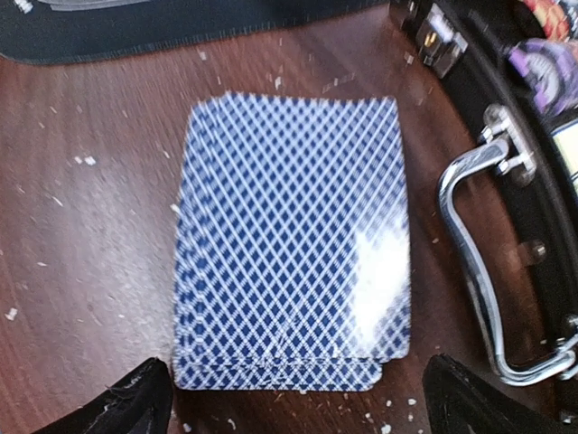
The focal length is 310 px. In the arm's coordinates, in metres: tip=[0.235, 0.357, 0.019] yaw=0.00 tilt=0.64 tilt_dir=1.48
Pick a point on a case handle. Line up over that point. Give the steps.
Case handle: at (470, 262)
Going straight down, the gripper lands at: (298, 379)
Error right in the picture ≈ 0.068 m
Error up in the picture ≈ 0.036 m
Picture right, in the arm's axes = (cos(yaw), sin(yaw)) = (cos(0.00), sin(0.00)) = (1.000, 0.000)
Picture up, in the arm's axes = (-sin(yaw), cos(yaw)) = (0.000, 1.000)
Move = error right * picture right + error up * picture up = 0.068 * (1.000, 0.000) + 0.036 * (0.000, 1.000) = (0.068, 0.036) m
New position = tip + move = (0.235, 0.357) + (0.068, 0.036) = (0.303, 0.393) m
Length of the move = sqrt(0.068^2 + 0.036^2) = 0.077 m
Lined up before moving (within 0.02 m)? 0.077 >= 0.02, so no
